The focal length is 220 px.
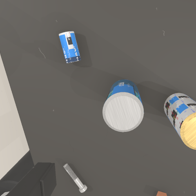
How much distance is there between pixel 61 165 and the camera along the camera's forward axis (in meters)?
0.449

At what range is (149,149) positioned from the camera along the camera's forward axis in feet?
1.372

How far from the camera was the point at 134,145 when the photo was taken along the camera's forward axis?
420 millimetres

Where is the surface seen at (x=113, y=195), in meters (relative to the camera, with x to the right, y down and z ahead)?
(0.032, 0.202, 0.450)

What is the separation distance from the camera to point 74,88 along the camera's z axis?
41.1 cm

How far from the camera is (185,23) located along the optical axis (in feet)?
1.184

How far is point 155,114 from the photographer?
0.402 meters

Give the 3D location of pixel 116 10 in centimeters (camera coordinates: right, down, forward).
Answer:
(3.2, -15.1, 37.2)

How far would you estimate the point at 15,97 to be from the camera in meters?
0.430

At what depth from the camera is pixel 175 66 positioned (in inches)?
14.89

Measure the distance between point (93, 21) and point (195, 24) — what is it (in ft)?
0.584

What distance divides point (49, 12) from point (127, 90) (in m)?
0.214

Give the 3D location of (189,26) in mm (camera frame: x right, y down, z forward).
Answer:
(159, -126, 361)

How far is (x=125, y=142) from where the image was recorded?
0.421 metres
